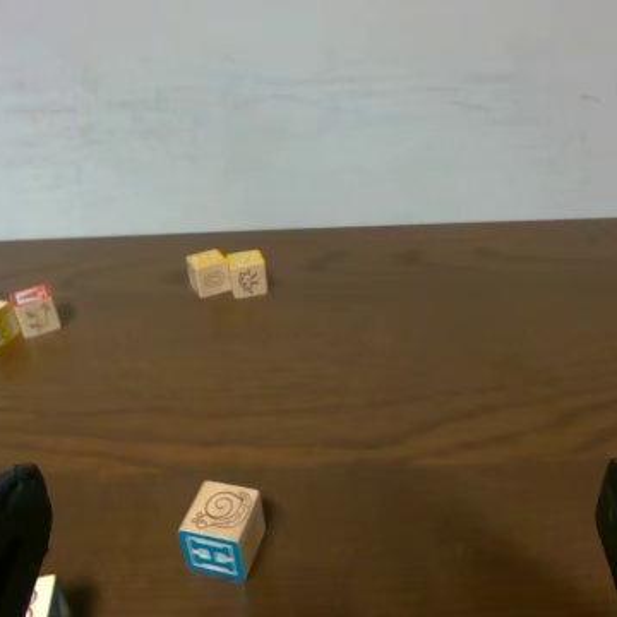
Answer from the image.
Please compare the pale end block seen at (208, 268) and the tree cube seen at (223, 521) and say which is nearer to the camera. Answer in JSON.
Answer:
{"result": "tree cube"}
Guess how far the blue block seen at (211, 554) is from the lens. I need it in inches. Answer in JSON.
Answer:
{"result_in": 10}
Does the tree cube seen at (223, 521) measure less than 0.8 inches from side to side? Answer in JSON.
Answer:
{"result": false}
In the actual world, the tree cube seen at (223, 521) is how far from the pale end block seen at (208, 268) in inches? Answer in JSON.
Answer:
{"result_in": 10}
